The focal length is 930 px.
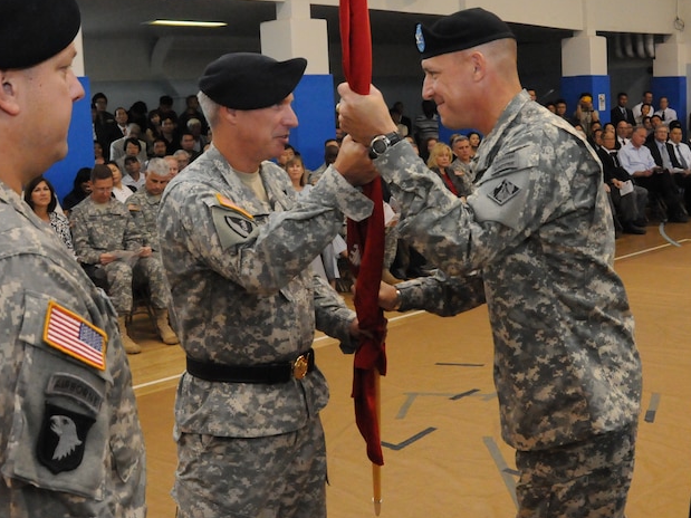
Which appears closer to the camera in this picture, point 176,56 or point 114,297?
point 114,297

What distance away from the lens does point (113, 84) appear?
15299 mm

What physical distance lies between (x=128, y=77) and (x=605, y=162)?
7.98m

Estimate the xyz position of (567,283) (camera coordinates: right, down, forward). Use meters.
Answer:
(0.55, 0.06, 2.26)

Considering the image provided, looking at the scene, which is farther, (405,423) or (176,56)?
(176,56)

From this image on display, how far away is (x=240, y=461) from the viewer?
2345mm

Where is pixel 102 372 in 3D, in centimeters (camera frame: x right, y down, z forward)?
(-30, 14, 119)

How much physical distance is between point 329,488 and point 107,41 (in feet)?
40.6

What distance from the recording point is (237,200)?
2456mm

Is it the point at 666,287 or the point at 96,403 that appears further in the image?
the point at 666,287

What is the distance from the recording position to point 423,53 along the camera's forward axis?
8.33ft

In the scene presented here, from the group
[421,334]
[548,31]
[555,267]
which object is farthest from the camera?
[548,31]

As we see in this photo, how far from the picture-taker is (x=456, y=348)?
6.27 metres

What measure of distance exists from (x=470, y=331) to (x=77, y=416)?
574 centimetres

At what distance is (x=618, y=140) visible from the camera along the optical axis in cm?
1303

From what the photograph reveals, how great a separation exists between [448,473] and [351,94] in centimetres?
240

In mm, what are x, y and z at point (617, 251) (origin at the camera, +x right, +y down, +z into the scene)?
(2987, -78, 10055)

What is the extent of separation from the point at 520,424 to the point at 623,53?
15.9 m

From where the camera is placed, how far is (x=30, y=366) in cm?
113

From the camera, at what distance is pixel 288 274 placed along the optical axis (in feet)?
7.07

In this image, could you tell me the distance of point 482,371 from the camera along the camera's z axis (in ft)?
18.6

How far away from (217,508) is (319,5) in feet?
28.6

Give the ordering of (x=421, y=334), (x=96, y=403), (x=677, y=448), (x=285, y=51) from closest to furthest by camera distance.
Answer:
1. (x=96, y=403)
2. (x=677, y=448)
3. (x=421, y=334)
4. (x=285, y=51)
